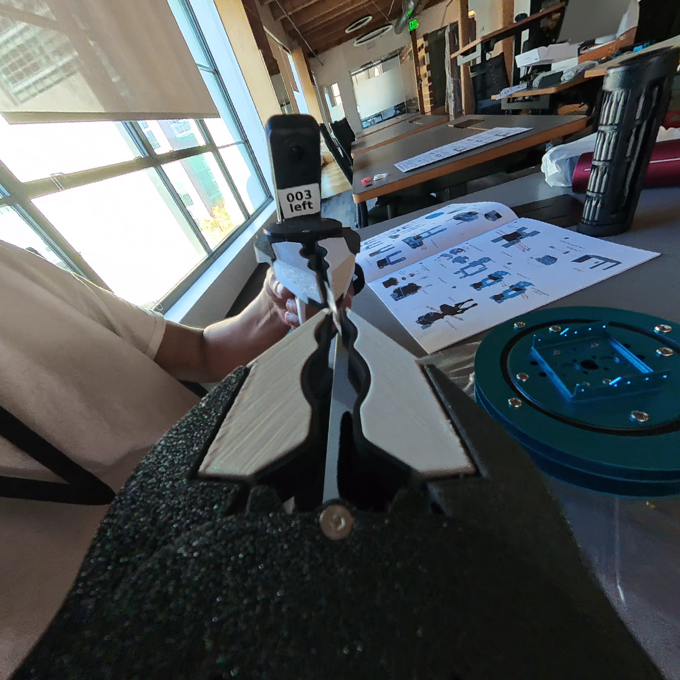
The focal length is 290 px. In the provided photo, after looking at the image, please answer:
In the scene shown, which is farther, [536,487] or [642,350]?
[642,350]

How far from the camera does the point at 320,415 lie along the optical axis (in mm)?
306

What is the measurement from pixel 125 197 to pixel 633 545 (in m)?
2.737

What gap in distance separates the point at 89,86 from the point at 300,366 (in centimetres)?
251.7

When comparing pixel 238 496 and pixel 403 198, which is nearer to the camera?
pixel 238 496

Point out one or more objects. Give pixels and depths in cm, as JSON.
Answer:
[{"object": "grey table", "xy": [625, 283], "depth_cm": 30.5}, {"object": "open manual", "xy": [497, 265], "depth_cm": 40.6}, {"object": "black ribbed cylinder", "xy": [622, 147], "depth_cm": 32.4}]

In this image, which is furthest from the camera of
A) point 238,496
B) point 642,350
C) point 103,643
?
point 642,350

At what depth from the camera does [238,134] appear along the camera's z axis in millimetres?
4139

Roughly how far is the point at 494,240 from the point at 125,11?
317.8cm

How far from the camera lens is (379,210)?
5.615 ft

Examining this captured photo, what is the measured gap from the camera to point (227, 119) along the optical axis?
3.905 metres

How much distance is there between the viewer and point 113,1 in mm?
1915

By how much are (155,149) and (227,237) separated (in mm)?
903

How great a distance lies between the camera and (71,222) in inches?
63.89

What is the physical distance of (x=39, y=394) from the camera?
0.861 ft

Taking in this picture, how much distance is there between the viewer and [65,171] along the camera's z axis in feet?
5.385

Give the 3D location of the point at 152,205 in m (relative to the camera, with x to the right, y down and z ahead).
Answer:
(-1.467, -1.053, 2.236)

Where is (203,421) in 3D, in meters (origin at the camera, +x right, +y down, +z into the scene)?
(-0.036, 0.022, 0.076)
